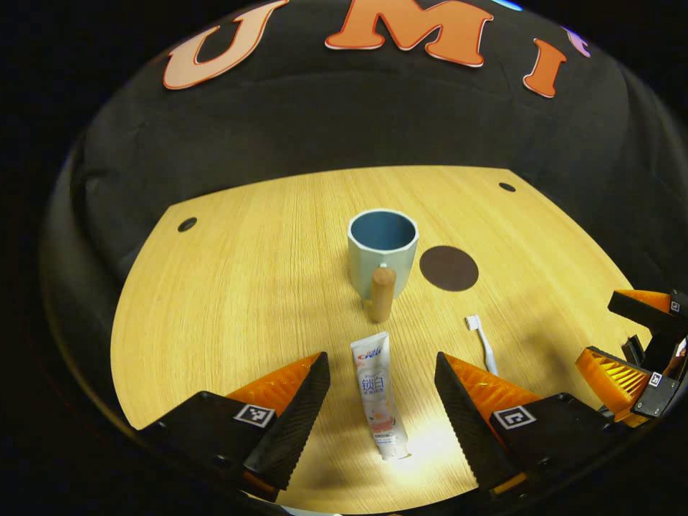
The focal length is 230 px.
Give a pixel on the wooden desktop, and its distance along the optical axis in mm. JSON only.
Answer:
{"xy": [242, 287], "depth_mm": 324}

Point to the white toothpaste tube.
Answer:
[378, 395]

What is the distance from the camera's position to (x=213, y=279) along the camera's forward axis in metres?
0.338

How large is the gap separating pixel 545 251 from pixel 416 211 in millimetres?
288

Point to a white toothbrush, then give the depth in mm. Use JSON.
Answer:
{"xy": [482, 344], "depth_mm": 231}

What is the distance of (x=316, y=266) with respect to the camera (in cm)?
34.2

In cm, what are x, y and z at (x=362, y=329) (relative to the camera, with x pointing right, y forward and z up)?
(2.1, 26.7, -9.9)

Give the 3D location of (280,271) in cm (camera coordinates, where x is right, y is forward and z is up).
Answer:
(-9.7, 34.0, -2.2)

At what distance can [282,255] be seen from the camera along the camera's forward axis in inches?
14.31

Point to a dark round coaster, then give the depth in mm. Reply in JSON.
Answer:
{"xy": [448, 268], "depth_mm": 321}

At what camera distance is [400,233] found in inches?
10.91

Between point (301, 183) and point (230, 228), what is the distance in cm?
20.6

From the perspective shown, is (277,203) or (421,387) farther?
(277,203)

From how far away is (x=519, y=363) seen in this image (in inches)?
7.85

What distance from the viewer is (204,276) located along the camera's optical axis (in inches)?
13.52

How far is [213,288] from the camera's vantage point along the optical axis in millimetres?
324

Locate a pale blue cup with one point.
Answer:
[383, 249]

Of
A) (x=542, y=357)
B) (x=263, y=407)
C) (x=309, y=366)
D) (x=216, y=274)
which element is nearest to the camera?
(x=263, y=407)

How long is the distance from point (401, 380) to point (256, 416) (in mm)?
198

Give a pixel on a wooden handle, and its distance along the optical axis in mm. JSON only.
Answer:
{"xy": [381, 294], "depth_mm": 211}

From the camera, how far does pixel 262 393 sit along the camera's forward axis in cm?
9.2

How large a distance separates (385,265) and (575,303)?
36.3 cm

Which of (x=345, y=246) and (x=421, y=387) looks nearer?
(x=421, y=387)
